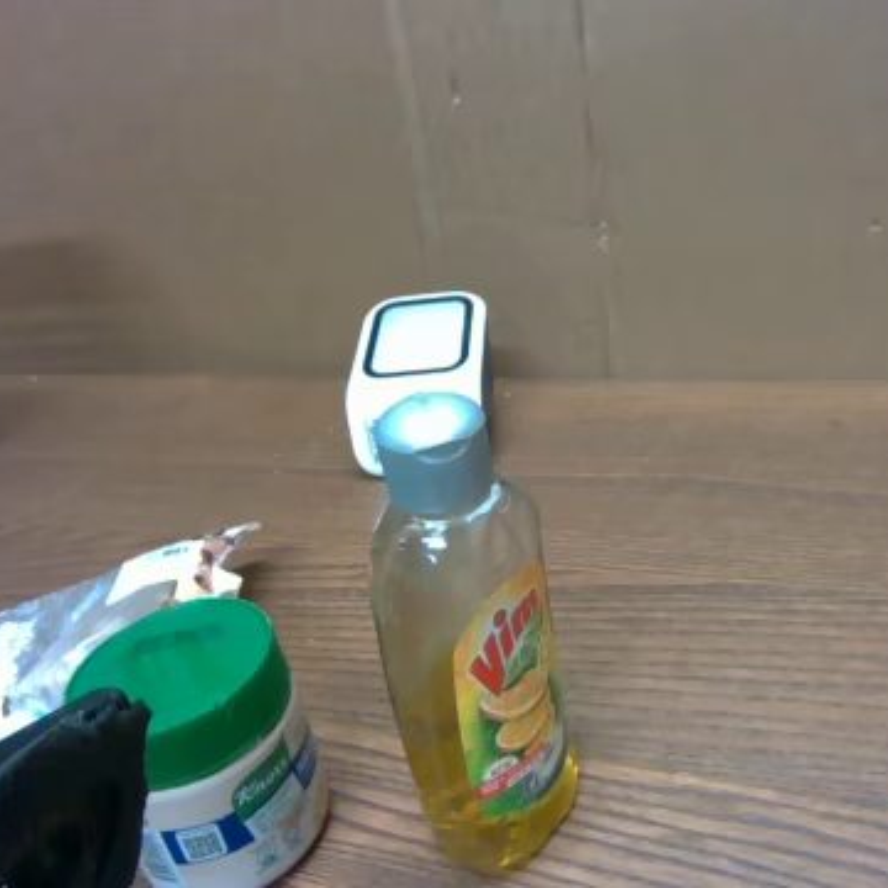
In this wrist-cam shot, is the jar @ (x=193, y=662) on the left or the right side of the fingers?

Confirmed: left.

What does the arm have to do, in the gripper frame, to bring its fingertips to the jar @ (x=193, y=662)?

Go 12.1 centimeters left, 10.3 centimeters down and 13.4 centimeters forward.

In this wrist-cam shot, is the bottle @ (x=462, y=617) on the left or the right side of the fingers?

Confirmed: left.

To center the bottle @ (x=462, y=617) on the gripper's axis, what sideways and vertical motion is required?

You'd move 2.9 centimeters left and 6.9 centimeters down.

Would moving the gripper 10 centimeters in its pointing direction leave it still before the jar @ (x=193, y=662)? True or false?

true

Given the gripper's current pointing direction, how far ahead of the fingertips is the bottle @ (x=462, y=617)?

Close to 11.3 centimeters.

